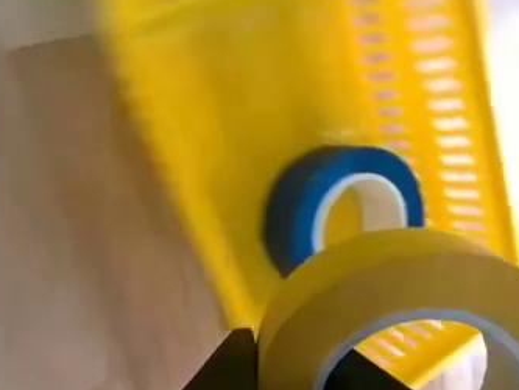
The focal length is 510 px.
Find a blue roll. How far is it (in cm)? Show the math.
Position in the image: (342, 167)
Edges: (265, 225), (412, 171)
Apparent span = sqrt((412 - 265)**2 + (225 - 171)**2) = 157 px
Real span ~ 6.0 cm
Depth = focal length * real span / apparent span = 510 * 6.0 / 157 = 19.5 cm
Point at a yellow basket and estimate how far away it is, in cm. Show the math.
Position in the image: (271, 67)
Edges: (156, 157), (489, 106)
Apparent span = sqrt((489 - 156)**2 + (157 - 106)**2) = 337 px
Real span ~ 11.6 cm
Depth = focal length * real span / apparent span = 510 * 11.6 / 337 = 17.6 cm
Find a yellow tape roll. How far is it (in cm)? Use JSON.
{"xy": [407, 275], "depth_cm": 8.4}
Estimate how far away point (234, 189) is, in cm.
19.0
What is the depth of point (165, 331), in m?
0.196
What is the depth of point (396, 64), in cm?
18.8
